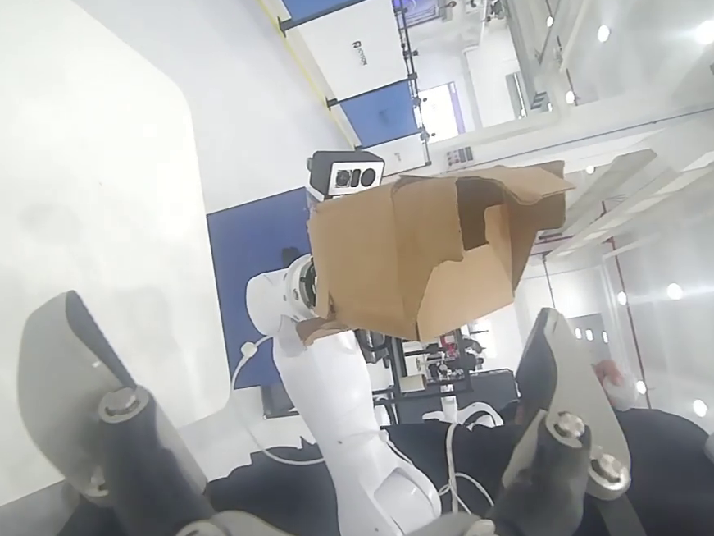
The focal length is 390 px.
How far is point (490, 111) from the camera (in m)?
6.230
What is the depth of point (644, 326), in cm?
604.6
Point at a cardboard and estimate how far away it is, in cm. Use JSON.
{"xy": [411, 257], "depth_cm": 18.2}
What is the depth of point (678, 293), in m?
5.365
